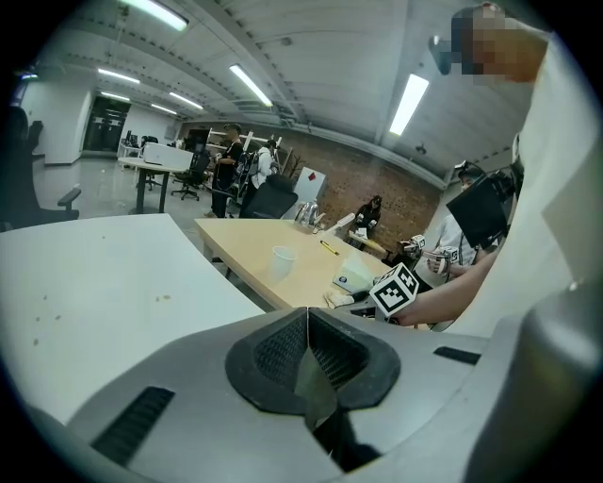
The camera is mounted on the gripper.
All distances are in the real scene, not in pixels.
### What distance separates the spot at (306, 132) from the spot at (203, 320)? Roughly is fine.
approx. 4.1 m

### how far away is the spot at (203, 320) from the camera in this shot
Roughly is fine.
approx. 0.2 m

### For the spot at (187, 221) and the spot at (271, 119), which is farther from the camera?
the spot at (271, 119)

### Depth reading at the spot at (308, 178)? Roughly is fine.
approx. 2.9 m

